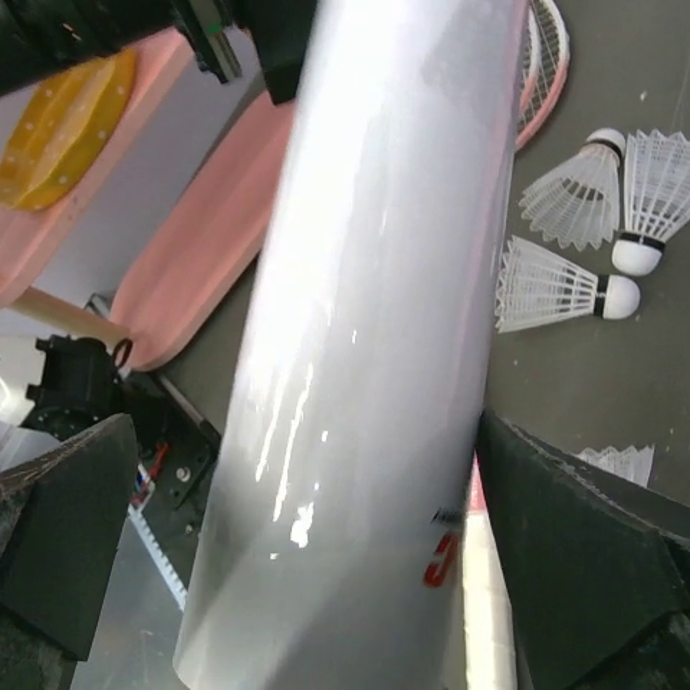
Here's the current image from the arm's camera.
Question: How should I move, left or right, to get my gripper in line with the shuttlecock at column 674, row 176? Reply in plain English.
Answer: Horizontally, the shuttlecock at column 674, row 176 is offset from the gripper to the right.

Question: From the wrist camera view, how far is the tube at column 327, row 571 from the fingertips? Round it. Reply in plain English.
Answer: From the fingertips, the distance to the tube at column 327, row 571 comes to 4cm.

Question: How far is the shuttlecock at column 674, row 176 beyond where the jaws currently end, along the gripper axis? Round it. Reply in plain English.
Answer: Depth-wise, along the approach, the shuttlecock at column 674, row 176 lies in front of the fingers by 20cm.

